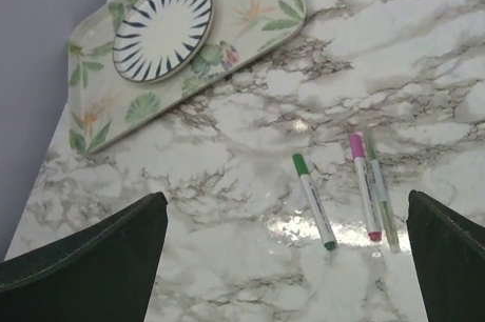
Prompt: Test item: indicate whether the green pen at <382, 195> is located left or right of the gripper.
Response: right

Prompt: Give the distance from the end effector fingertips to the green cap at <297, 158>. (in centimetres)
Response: about 35.7cm

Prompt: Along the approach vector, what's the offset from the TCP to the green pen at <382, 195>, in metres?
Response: about 0.165m

